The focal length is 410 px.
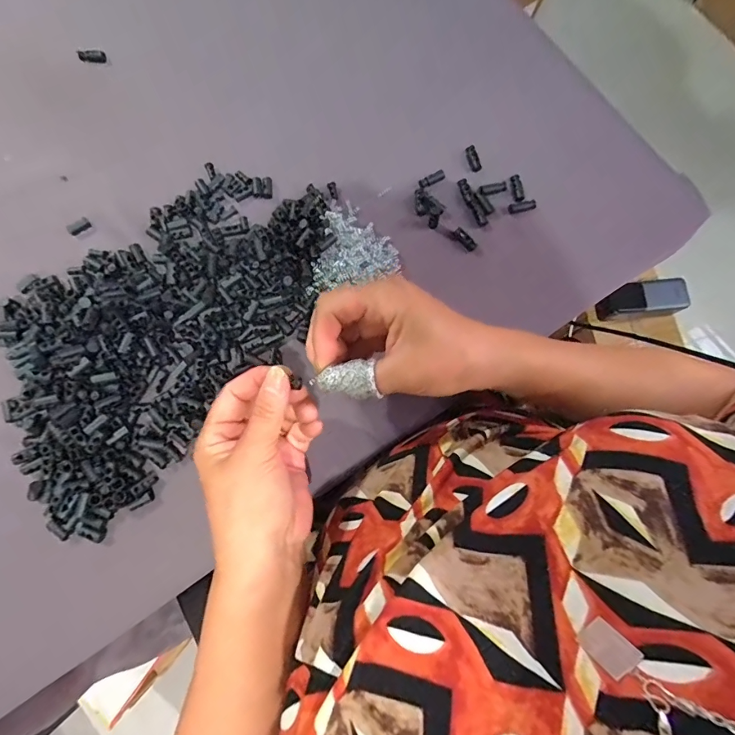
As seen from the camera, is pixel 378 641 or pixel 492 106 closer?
pixel 378 641

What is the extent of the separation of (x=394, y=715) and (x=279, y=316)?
10.83 inches

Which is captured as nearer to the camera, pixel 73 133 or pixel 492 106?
pixel 73 133

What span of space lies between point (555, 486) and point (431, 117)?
1.852ft

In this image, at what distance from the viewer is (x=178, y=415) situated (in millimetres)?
328

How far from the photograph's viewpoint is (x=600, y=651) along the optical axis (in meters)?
0.171

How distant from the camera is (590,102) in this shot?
45.2 centimetres

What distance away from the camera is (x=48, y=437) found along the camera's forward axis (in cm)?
32.1

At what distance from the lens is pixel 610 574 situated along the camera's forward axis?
0.187 meters

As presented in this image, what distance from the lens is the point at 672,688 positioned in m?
0.149

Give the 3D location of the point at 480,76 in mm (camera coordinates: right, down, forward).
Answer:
(149, -385, 540)

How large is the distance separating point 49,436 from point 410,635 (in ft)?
1.013

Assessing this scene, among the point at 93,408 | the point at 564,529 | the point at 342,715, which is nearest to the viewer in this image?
the point at 342,715

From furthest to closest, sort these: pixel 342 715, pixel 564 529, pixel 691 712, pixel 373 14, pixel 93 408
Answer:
pixel 373 14 > pixel 93 408 > pixel 564 529 > pixel 342 715 > pixel 691 712

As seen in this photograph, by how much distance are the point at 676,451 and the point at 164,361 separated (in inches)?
14.06

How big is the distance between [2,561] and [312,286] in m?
0.391

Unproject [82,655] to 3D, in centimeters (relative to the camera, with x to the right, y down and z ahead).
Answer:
(-28.5, 28.8, 40.9)

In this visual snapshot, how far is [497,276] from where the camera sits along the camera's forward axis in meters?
0.419

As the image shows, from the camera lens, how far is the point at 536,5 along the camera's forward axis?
78.8 cm

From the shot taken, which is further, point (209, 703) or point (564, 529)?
point (209, 703)

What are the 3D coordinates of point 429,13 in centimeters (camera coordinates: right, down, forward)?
(8.2, -46.5, 53.7)

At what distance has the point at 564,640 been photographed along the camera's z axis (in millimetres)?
181

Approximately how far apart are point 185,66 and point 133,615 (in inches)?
26.07
